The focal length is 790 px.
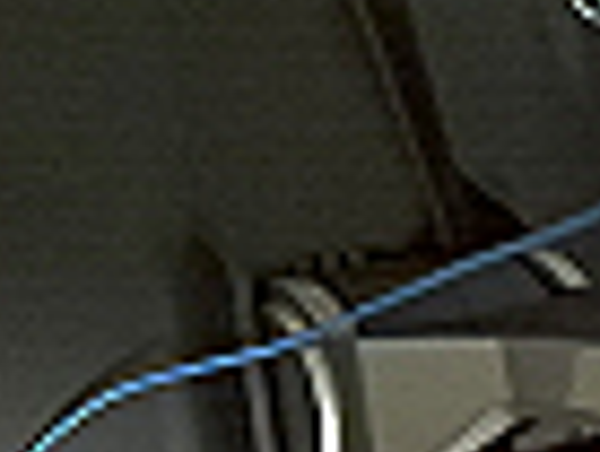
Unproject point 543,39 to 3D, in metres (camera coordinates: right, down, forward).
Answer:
(0.184, -0.144, 0.623)

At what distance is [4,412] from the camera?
39.5 centimetres

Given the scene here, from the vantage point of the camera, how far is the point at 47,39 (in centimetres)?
44.3

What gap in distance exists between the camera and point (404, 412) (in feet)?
1.17

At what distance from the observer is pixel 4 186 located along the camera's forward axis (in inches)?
16.46

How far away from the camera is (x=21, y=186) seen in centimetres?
42.1

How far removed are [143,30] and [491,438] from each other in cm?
29.6

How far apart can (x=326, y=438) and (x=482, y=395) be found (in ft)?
0.29

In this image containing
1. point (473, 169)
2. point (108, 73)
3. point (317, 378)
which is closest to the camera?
point (317, 378)

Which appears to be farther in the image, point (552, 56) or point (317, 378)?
point (552, 56)

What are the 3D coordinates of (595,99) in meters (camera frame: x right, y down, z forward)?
(0.224, -0.098, 0.636)

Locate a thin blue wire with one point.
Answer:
(491,256)

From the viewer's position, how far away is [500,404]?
320mm

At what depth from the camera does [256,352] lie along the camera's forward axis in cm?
37.5

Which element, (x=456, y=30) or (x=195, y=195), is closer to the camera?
(x=195, y=195)

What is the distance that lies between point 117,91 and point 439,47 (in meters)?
0.24

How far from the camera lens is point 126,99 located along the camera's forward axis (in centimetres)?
45.3

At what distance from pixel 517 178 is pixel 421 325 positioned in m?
0.25
